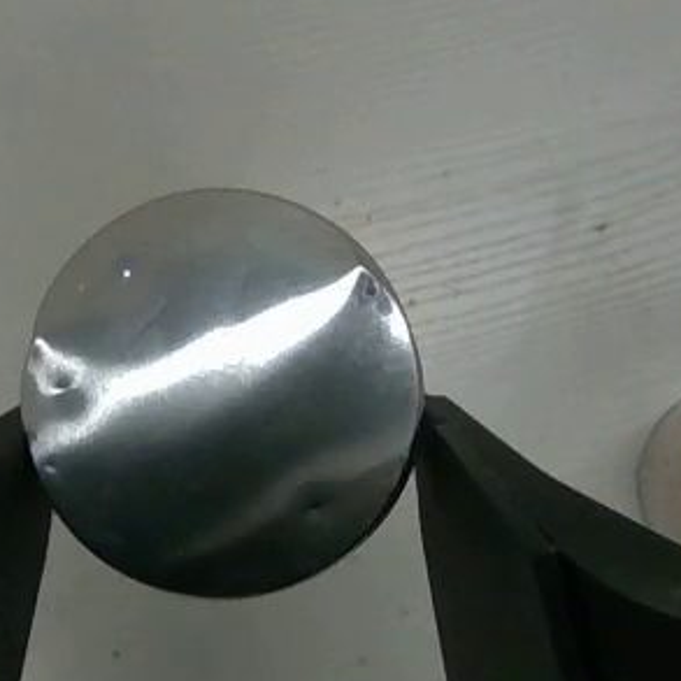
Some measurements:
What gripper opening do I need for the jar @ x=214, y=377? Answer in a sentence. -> The true width of the jar @ x=214, y=377 is 5.5 cm.
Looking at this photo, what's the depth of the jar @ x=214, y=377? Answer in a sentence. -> The depth of the jar @ x=214, y=377 is 12.5 cm.
